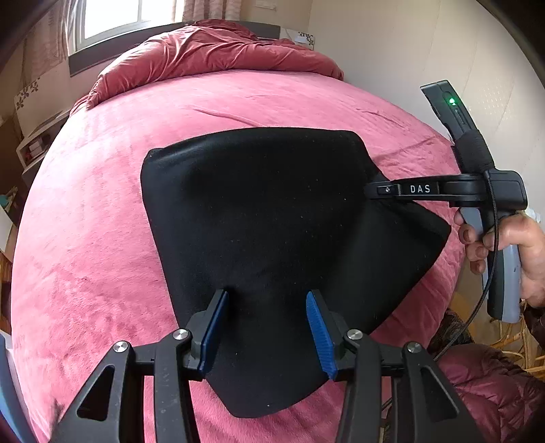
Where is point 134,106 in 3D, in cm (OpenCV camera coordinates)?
(-42.6, -41.4, 46.4)

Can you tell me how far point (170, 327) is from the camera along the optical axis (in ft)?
0.52

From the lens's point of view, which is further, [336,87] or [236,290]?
[336,87]

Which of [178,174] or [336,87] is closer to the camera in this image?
[178,174]

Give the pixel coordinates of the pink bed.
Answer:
[86,238]

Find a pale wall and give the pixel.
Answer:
(408, 50)

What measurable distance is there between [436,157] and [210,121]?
70.2 centimetres

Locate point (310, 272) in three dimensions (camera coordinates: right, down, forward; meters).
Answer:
(0.032, 0.027, 0.154)

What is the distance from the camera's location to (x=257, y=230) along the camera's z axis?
0.16 meters

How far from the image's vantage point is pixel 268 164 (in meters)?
0.18

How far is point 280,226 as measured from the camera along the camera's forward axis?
16.6 centimetres

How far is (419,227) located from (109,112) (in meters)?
0.85

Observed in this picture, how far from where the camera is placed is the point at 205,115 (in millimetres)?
392

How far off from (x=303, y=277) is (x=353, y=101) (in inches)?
32.28

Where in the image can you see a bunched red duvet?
(211,47)

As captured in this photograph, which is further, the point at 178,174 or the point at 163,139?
the point at 163,139

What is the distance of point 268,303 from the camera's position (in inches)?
5.39

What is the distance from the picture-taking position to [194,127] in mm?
350

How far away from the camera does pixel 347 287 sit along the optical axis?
0.15 meters

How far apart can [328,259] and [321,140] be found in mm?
137
